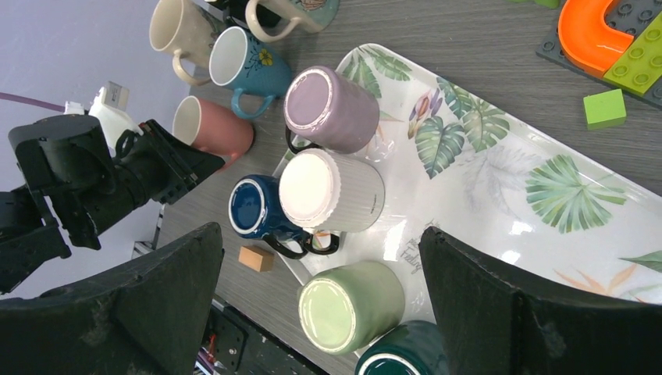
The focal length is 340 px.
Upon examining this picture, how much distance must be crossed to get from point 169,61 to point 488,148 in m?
0.671

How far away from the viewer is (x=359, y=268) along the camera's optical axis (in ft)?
1.207

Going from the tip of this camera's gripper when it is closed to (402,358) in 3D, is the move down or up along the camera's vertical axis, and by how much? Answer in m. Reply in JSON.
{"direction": "down", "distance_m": 0.124}

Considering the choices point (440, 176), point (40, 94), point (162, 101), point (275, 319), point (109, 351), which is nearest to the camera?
point (109, 351)

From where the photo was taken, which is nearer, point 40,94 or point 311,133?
point 311,133

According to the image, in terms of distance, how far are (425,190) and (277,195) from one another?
17.6 cm

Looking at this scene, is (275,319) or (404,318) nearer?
(404,318)

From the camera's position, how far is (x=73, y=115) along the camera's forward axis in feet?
1.097

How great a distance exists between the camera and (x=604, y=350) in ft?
0.177

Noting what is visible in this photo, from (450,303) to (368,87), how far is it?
370 mm

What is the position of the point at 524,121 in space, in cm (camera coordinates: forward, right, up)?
(33.2, 19.6, 6.9)

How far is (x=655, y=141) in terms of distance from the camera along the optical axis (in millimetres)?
274

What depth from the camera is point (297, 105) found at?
1.286ft

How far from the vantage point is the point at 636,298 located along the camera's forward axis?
0.268 metres

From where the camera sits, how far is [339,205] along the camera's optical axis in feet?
1.116

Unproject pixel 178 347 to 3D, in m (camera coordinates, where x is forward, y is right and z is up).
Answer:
(0.105, -0.047, -0.049)

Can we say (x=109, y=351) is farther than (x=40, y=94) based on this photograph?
No

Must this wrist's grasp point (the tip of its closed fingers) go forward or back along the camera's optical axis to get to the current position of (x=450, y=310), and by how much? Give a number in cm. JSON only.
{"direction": "back", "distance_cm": 3.7}

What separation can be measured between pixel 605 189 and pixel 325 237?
0.298 metres

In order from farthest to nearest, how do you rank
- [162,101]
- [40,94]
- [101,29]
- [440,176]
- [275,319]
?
[162,101] → [101,29] → [40,94] → [275,319] → [440,176]

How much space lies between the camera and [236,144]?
52.4 cm

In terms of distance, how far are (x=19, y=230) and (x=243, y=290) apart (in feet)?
1.016

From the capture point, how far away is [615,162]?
0.288m

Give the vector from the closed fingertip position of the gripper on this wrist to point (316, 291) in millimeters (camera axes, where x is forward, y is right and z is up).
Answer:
(194, -7, -84)

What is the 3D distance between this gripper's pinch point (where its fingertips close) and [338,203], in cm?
18.8

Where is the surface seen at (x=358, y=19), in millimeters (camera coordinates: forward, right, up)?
(464, 44, 238)

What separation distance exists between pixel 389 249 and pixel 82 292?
1.142 feet
